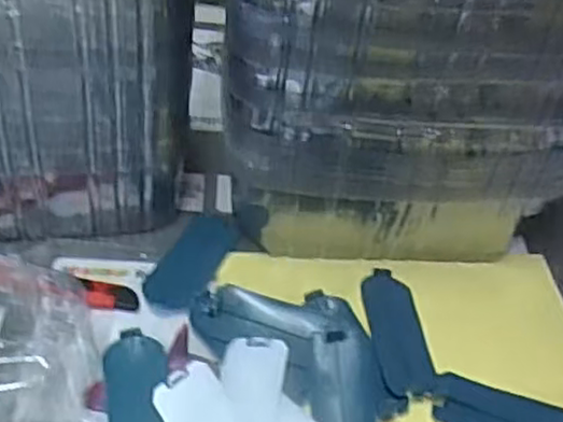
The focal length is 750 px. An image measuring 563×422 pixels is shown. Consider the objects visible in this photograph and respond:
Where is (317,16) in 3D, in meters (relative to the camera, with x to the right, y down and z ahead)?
(0.016, -0.089, 0.344)

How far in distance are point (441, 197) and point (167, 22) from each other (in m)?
0.177

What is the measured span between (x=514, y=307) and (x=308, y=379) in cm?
14.4

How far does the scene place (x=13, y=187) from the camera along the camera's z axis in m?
0.419

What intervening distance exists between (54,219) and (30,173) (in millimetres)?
42

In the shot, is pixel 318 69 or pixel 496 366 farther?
pixel 496 366

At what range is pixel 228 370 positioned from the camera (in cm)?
38.8

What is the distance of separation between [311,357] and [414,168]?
0.376 feet

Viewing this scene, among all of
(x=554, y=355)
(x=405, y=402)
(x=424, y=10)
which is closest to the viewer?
(x=424, y=10)

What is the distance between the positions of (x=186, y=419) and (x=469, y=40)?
0.227 meters

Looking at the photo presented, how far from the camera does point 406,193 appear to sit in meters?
0.419

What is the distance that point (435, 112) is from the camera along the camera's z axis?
38.0cm

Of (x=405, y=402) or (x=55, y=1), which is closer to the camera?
(x=55, y=1)

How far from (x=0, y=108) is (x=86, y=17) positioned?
7.0 cm

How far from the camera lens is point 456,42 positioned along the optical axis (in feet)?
1.146

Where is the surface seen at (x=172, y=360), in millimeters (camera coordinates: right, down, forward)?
(-59, 80, 404)

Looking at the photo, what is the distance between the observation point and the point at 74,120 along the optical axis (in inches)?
15.36

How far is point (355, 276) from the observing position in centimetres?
45.7

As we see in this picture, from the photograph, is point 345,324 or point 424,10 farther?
point 345,324

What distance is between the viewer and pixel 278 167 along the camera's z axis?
1.340 feet

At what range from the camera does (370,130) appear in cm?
38.4

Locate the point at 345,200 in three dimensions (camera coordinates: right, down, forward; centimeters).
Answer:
(3.6, -0.6, 42.3)

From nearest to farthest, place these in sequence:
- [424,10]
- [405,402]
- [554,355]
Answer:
[424,10]
[405,402]
[554,355]
